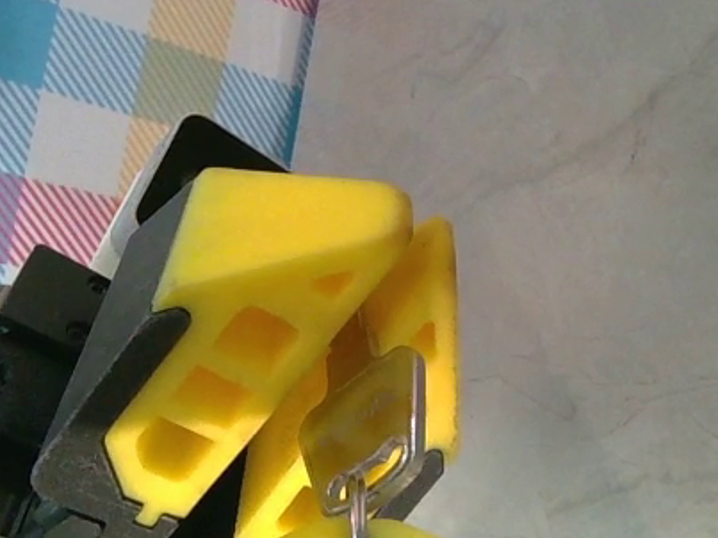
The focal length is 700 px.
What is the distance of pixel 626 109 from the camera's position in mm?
369

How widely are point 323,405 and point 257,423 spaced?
0.46 inches

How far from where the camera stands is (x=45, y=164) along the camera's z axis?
0.689m

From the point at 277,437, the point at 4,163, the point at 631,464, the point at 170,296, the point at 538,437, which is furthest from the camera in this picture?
the point at 4,163

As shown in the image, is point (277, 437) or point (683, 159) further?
point (683, 159)

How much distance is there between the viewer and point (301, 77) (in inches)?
32.64

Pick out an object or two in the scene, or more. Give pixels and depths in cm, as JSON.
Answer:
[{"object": "key", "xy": [366, 408], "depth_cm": 10.8}]

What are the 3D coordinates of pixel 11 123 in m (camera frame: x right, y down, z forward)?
(-0.336, -0.140, 0.674)

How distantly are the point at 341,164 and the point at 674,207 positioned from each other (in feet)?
1.194

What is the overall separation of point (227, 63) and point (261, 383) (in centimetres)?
73.4

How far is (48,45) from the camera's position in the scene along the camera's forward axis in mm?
693

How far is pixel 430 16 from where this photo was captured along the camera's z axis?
561 mm

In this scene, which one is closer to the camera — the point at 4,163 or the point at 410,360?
the point at 410,360

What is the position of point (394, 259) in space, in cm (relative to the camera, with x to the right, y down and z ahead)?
(0.5, -0.1, 10.4)

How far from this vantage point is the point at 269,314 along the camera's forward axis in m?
0.104

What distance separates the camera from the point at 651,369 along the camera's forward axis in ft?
1.064

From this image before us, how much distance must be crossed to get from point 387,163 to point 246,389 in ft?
1.587

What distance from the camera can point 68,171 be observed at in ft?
2.293
